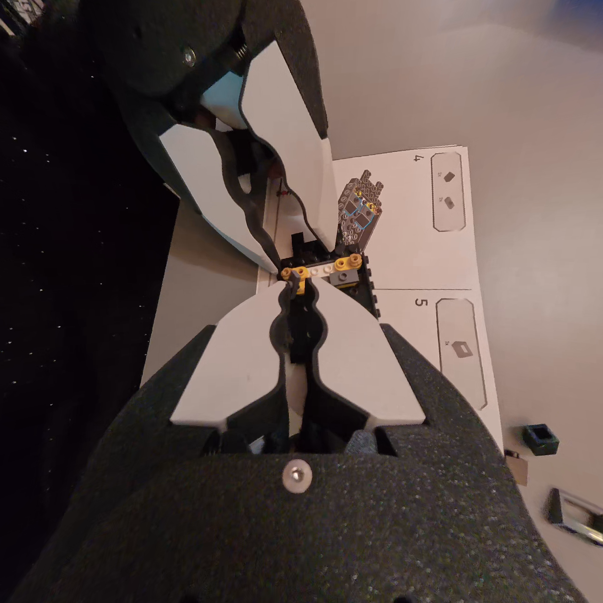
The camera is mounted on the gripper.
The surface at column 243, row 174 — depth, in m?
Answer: Approximately 0.158m.
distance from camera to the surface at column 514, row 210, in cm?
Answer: Roughly 14.2cm.
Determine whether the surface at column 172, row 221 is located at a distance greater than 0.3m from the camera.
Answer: no
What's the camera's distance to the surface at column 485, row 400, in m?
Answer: Roughly 0.119m.
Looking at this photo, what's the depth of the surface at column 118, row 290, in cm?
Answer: Its depth is about 18.3cm.
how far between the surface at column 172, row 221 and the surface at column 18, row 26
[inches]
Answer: It's about 43.6in.
